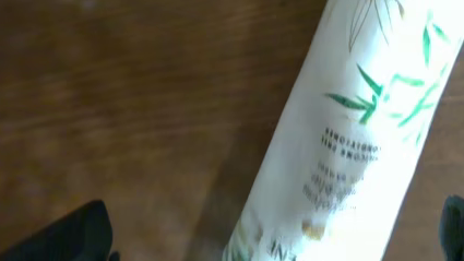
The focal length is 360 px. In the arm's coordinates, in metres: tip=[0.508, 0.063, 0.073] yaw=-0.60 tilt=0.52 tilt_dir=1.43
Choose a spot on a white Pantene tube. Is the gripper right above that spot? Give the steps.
White Pantene tube: at (361, 163)
Where the gripper would land: (315, 164)
Error right in the image ≈ 0.023 m
Error up in the image ≈ 0.010 m
Image right, in the arm's axes = (cos(yaw), sin(yaw)) = (cos(-0.60), sin(-0.60)) = (0.825, -0.565)
Image up, in the arm's axes = (-sin(yaw), cos(yaw)) = (0.565, 0.825)
Move = error right * image right + error up * image up = 0.023 * (0.825, -0.565) + 0.010 * (0.565, 0.825) = (0.025, -0.005) m
Target = tip + move = (0.508, 0.063) + (0.025, -0.005) = (0.533, 0.058) m
Distance to move = sqrt(0.025^2 + (-0.005)^2) = 0.025 m
Lined up (within 0.02 m)? 0.025 >= 0.02, so no
